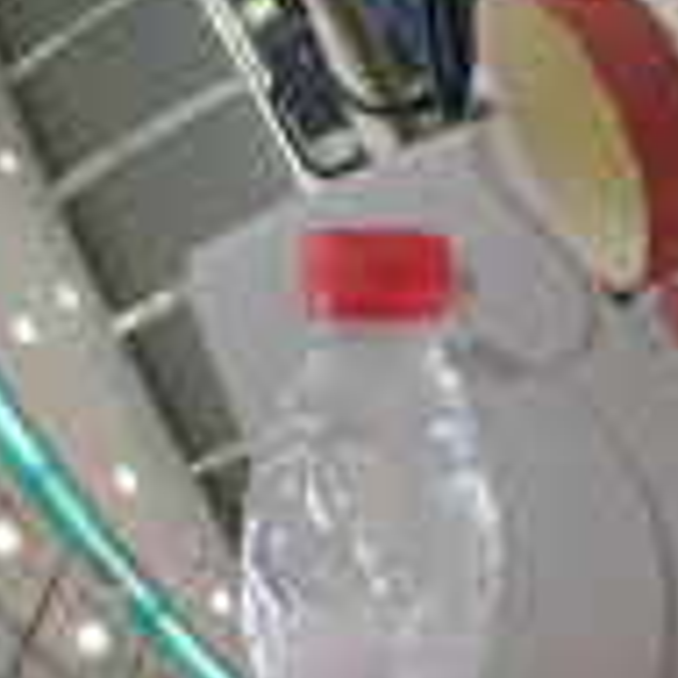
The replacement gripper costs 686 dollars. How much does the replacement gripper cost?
686 dollars
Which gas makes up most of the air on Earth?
Nitrogen makes up most of Earth's air.
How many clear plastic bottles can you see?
There is one clear plastic bottle.
How far off is the spot at (674,96) from whoever took this picture?
The depth is 0.091 m.
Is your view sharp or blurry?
Blurry and low in detail
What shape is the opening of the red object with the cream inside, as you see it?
A rounded oval
distance camera the bottle at (381,595)
Somewhere near 0.095 m.
